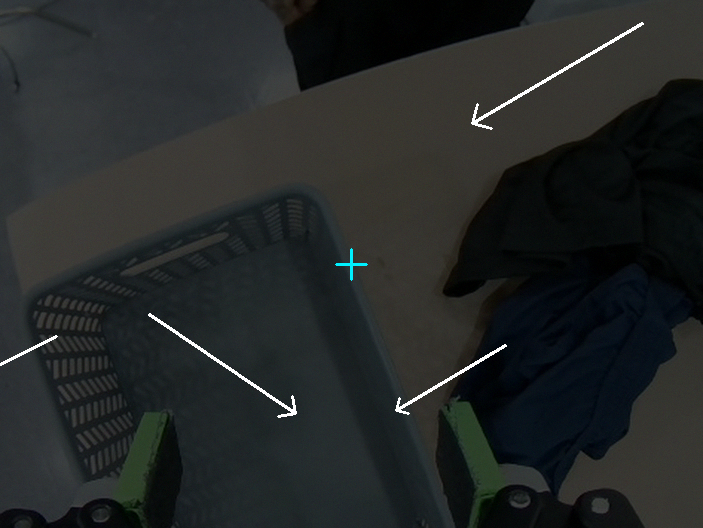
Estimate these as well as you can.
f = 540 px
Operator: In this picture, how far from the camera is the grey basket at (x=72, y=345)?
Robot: By my estimate, the grey basket at (x=72, y=345) is 36.7 centimetres from the camera.
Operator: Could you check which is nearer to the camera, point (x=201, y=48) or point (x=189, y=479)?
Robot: Between point (x=201, y=48) and point (x=189, y=479), the one closer to the camera is point (x=189, y=479).
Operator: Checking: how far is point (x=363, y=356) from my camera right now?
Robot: Point (x=363, y=356) sits 41.8 centimetres from the camera.
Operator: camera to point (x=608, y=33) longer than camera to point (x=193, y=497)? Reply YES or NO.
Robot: YES
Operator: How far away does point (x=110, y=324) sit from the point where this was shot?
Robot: The z-distance from the camera to point (x=110, y=324) is 43.4 centimetres.
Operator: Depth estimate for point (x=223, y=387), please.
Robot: From the viewpoint of this photo, point (x=223, y=387) is 43.6 centimetres away.
